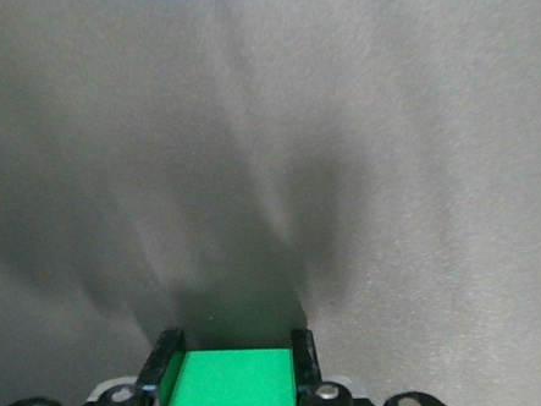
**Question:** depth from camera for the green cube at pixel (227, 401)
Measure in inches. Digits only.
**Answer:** 4.9

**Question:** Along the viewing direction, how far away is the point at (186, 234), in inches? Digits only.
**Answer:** 6.2

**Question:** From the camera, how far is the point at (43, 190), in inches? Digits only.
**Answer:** 6.1

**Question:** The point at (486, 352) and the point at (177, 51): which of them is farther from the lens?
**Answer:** point at (486, 352)

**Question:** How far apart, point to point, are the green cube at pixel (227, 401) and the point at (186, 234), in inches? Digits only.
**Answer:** 2.2

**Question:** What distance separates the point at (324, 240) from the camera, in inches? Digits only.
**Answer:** 6.1

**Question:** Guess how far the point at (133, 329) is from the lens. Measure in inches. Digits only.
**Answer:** 6.7

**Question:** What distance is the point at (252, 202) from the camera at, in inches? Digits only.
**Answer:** 6.0

